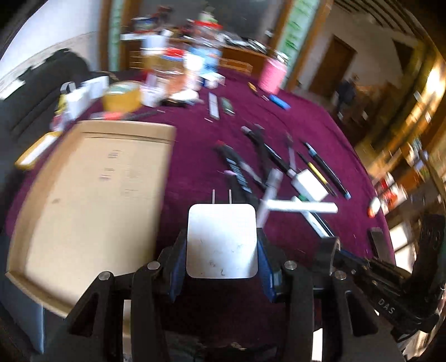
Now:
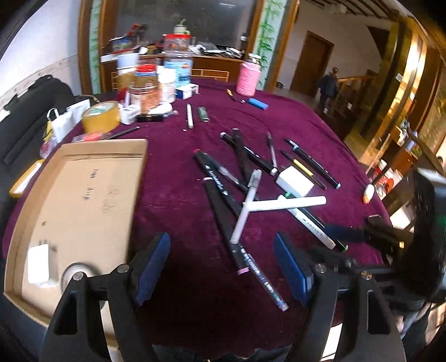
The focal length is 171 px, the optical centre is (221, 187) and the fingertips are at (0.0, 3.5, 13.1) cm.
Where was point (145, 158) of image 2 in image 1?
[169, 144]
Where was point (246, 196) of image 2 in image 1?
[264, 194]
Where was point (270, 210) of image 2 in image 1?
[287, 211]
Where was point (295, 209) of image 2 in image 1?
[308, 213]
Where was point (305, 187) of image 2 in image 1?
[319, 193]
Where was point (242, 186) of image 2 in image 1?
[261, 184]
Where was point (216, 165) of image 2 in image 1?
[237, 160]
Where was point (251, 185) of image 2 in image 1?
[268, 184]
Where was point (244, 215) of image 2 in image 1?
[263, 213]
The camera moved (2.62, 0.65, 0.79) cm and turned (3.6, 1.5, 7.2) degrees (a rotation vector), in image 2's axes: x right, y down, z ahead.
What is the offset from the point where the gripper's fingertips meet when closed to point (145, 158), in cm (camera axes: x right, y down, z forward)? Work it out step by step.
In image 1: (169, 144)
Lens distortion: too large to triangulate
Depth ~ 25.8 cm
Right of the camera ~ -12.5 cm
Down from the camera ~ -4.6 cm
From the fingertips = (right, down, depth) - fingertips = (-12.5, -4.6, 25.8) - (0.0, 3.5, 13.1) = (-12.5, -8.1, 12.7) cm
If I closed now, would that point be between the fingertips? no
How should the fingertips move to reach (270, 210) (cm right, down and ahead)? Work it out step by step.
In image 1: (287, 211)
Lens distortion: too large to triangulate
Depth ~ 25.9 cm
Right of the camera ~ 7.7 cm
Down from the camera ~ 3.7 cm
From the fingertips = (right, down, depth) - fingertips = (7.7, 3.7, 25.9) - (0.0, 3.5, 13.1) = (7.7, 0.2, 12.8) cm
If I closed now, would that point be between the fingertips? no
